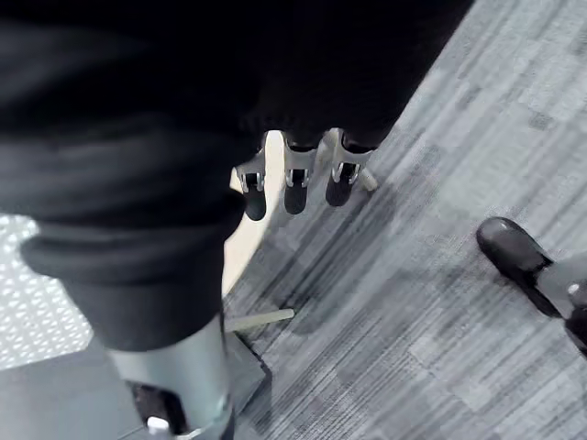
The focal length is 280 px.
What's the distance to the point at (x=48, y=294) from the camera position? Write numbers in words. two hundred thirty-three millimetres
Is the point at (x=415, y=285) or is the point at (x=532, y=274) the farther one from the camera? the point at (x=415, y=285)
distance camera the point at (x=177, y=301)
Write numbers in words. sixty-six millimetres
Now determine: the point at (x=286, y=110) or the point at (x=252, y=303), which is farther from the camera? the point at (x=252, y=303)
